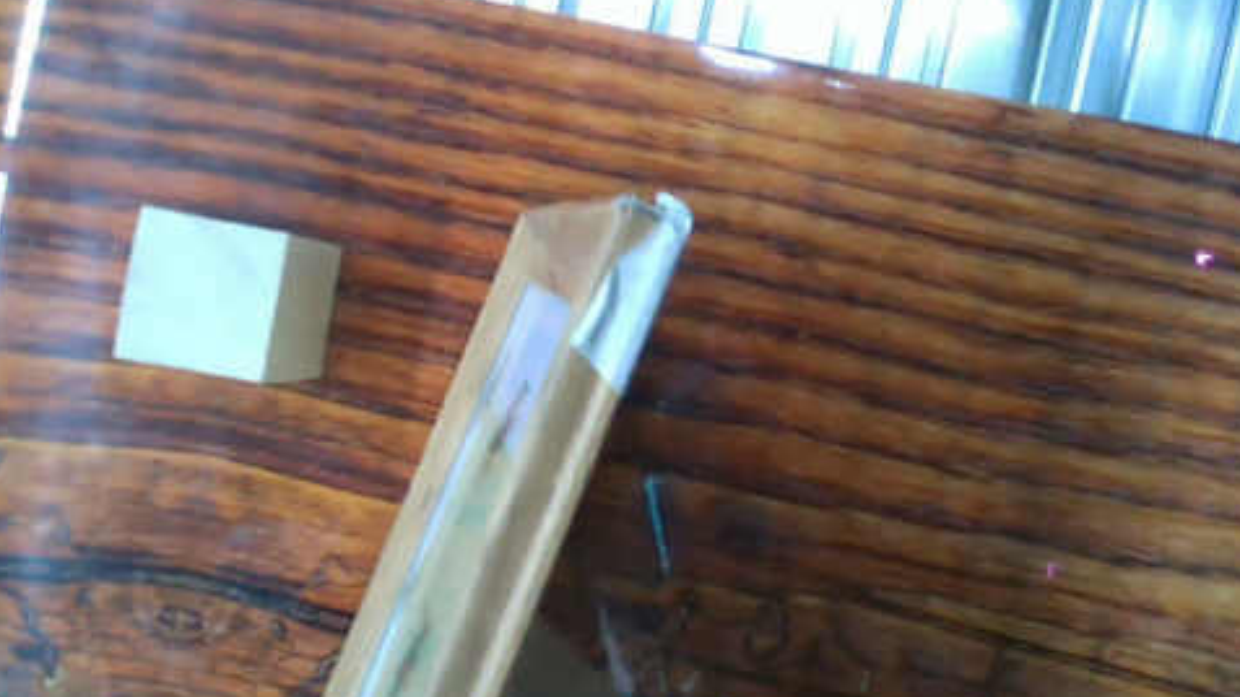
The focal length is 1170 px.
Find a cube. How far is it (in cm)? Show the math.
Pixel: (227, 305)
Edges: (214, 373), (241, 225)
Apparent span = sqrt((241 - 214)^2 + (373 - 225)^2) = 150 px
Actual span: about 5.7 cm
Distance = focal length * actual span / apparent span = 1170 * 5.7 / 150 = 44.5 cm
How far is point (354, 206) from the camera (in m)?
0.505
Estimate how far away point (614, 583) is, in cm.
51.2
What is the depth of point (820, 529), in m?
0.512
